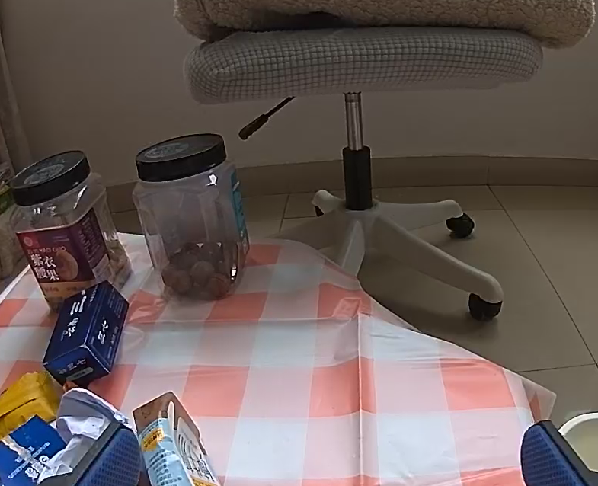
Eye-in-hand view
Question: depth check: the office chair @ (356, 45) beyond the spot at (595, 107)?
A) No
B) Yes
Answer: A

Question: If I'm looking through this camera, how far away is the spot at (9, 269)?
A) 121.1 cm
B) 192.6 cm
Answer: A

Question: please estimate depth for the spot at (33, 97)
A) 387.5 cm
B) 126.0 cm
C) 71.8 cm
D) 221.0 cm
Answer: B

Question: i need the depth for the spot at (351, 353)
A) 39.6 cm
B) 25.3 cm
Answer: A

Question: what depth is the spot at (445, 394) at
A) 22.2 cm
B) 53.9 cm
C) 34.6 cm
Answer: C

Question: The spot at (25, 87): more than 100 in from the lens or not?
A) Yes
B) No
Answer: B

